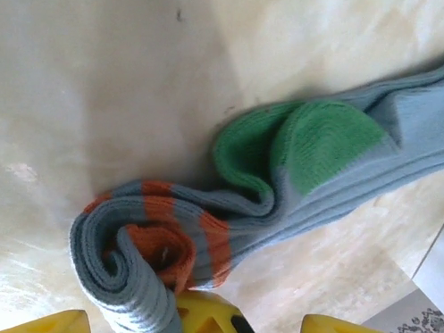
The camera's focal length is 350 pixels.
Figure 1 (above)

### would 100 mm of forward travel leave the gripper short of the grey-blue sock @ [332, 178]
No

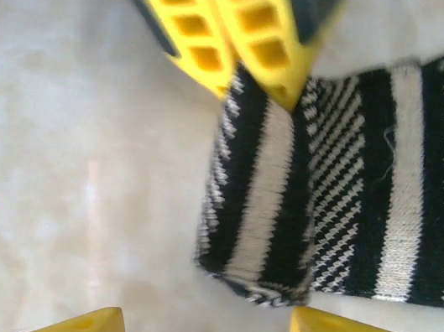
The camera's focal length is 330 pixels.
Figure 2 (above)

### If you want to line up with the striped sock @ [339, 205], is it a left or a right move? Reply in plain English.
Horizontally, the striped sock @ [339, 205] is offset from the gripper to the right.

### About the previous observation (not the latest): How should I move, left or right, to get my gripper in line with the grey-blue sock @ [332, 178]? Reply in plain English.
To bring the tool in line with the grey-blue sock @ [332, 178], nudge it right.

